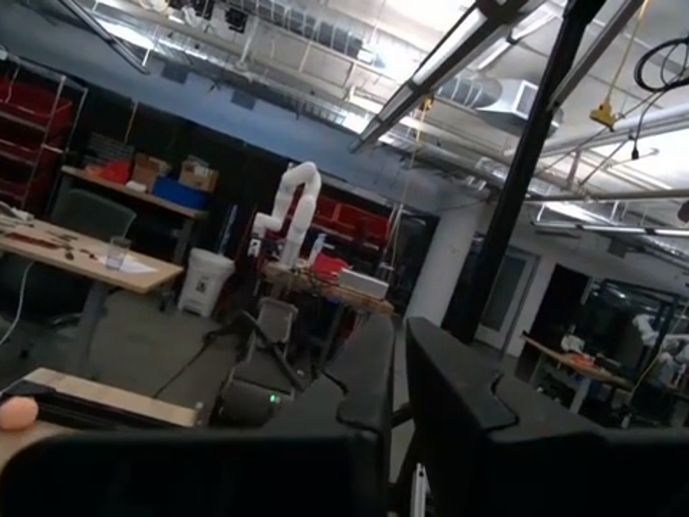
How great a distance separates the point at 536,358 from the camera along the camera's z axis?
209.90 inches

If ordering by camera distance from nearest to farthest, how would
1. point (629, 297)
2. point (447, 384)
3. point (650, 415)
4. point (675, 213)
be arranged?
point (447, 384), point (650, 415), point (675, 213), point (629, 297)

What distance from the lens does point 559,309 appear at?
532.6 cm

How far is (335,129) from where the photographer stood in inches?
205.28

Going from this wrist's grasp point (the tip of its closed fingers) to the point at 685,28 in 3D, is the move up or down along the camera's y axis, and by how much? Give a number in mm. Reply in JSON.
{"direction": "up", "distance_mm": 1357}

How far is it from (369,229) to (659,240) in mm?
3387

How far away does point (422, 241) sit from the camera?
18.490 ft

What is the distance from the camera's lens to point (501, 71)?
3710 millimetres

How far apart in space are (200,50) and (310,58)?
107.1cm

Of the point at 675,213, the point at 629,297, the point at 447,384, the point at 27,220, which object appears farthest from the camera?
the point at 629,297

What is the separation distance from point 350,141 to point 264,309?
4.896 m

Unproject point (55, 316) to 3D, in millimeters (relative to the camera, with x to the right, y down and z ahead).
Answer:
(-1530, 309, 2482)

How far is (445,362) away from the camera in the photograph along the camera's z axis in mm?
80

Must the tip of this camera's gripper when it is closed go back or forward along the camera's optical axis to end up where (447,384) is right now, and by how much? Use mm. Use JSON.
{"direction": "back", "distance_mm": 35}

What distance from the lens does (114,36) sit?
14.991 feet

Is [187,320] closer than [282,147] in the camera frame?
Yes

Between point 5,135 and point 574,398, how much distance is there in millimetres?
5889

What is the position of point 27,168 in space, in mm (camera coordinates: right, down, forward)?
(-2738, -776, 4072)

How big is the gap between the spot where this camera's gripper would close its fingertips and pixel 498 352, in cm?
562.3

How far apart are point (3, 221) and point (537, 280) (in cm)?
500.4

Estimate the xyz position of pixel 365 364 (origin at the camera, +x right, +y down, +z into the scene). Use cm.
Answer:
(0.4, 1.8, 7.9)

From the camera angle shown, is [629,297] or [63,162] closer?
[63,162]

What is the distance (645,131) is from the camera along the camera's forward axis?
3.198 meters

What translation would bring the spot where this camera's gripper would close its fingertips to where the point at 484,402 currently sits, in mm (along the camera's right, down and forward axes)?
(7, 0, -44)

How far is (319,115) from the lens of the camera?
4.998 meters

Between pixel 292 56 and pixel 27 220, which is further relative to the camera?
pixel 292 56

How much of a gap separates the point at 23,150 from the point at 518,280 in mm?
5138
